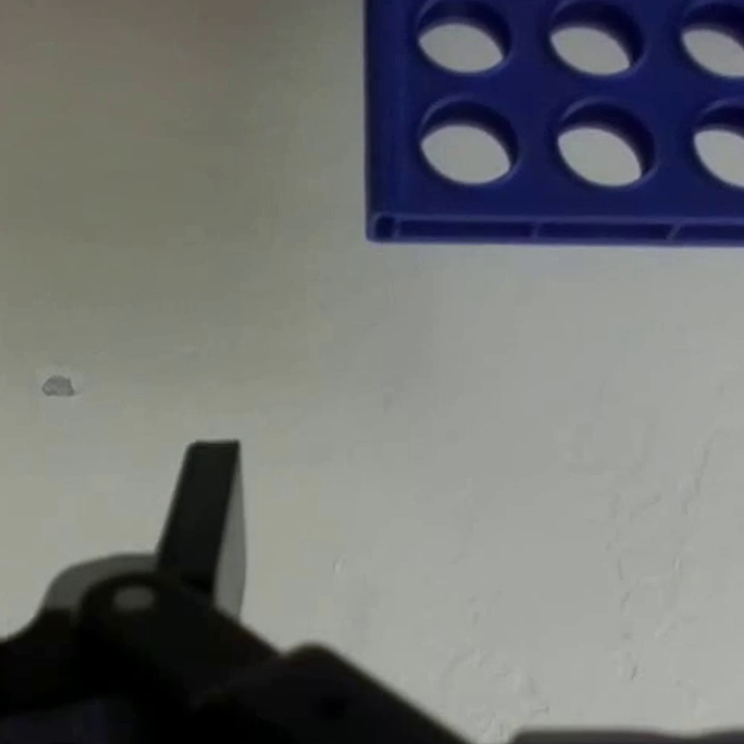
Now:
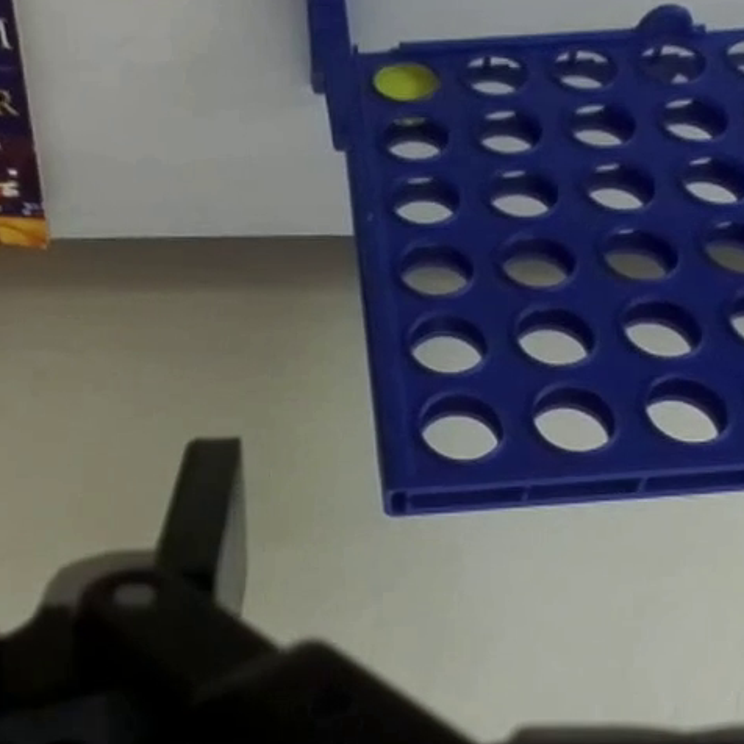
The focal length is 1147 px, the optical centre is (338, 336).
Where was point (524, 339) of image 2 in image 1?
[557, 37]
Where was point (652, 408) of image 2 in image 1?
[700, 139]
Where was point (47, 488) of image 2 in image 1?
out of view
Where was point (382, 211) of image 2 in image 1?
out of view
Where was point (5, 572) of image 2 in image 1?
out of view
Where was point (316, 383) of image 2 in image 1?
[296, 58]
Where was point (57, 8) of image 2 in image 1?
out of view
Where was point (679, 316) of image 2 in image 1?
out of view
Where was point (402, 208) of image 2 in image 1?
out of view
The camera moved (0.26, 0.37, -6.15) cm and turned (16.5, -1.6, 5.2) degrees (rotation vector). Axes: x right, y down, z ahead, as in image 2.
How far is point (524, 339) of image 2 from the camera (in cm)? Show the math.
Match in image 1: (557, 37)
Lens distortion: small
With the camera's turn undone = (557, 37) rotated by (-16.5, 1.6, -5.2) degrees = (570, 353)
Disparity in x = 570 - 524 = 46 px
Pixels from centre = 570 - 338 = 232 px
Depth = (focal length · move right - pixels from centre · move ahead) / disparity = (1147 · 0.26 - 232 · (-6.15)) / 46 = (298.22 - (-1426.8)) / 46 = 1725.02 / 46 = 37.5 cm
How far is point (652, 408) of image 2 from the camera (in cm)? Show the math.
Match in image 1: (700, 139)
Lens distortion: small
With the camera's turn undone = (700, 139) rotated by (-16.5, 1.6, -5.2) degrees = (727, 438)
Disparity in x = 727 - 652 = 75 px
Pixels from centre = 727 - 338 = 389 px
Depth = (focal length · move right - pixels from centre · move ahead) / disparity = (1147 · 0.26 - 389 · (-6.15)) / 75 = (298.22 - (-2392.35)) / 75 = 2690.57 / 75 = 35.9 cm
